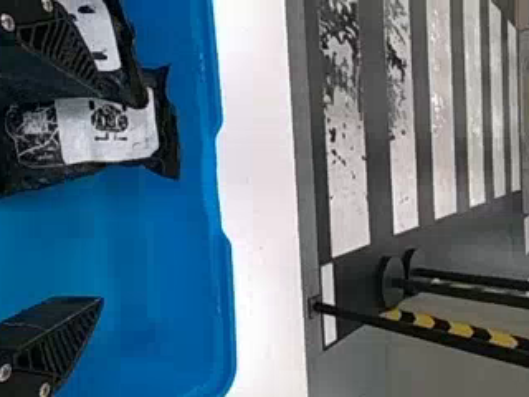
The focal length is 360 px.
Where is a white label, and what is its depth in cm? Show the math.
Position in the image: (108, 131)
Edges: (60, 134), (155, 123)
Span in the image = √((155 - 60)² + (134 - 123)²) = 96 px
Physical span ≈ 6.3 cm
Depth = focal length · physical span / span in the image = 360 · 6.3 / 96 = 23.6 cm
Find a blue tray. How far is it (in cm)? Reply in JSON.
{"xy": [113, 235], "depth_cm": 28.9}
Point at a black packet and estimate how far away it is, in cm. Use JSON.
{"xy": [22, 154], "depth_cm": 21.8}
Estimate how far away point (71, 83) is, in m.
0.16
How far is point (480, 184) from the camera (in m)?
3.67
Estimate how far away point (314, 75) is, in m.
1.75
